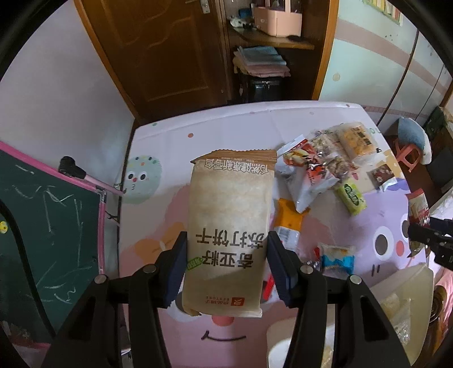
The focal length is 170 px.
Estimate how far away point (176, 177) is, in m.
0.317
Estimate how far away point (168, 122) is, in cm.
38.6
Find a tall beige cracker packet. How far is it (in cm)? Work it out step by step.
Position in the image: (230, 193)
Edges: (187, 229), (266, 235)
Size in the image = sqrt((266 - 187)^2 + (235 - 229)^2) = 79 px
Physical size: about 5.1 cm
Distance = focal length * physical size / size in the image = 170 * 5.1 / 79 = 11.0 cm
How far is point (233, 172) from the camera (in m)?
0.115
